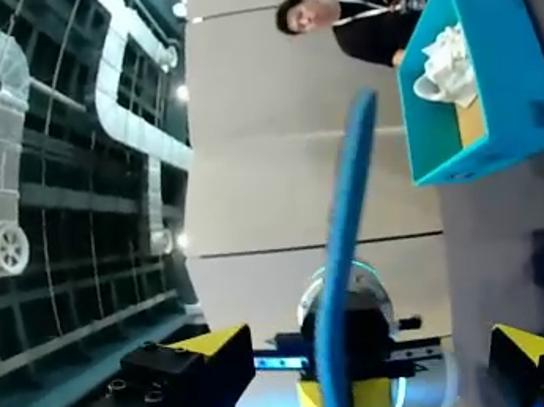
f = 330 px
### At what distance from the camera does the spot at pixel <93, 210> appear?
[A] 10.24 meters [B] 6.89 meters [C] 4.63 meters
C

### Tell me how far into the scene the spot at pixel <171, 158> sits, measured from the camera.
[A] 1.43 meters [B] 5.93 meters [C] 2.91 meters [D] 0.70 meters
B

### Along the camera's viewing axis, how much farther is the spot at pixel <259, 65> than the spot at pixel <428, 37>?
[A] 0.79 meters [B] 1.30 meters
B

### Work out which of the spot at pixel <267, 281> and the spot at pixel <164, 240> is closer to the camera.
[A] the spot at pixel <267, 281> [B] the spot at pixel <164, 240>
A

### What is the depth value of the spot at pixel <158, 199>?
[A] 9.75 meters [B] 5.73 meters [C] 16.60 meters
B

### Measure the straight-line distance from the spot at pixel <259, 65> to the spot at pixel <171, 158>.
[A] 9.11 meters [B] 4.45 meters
B

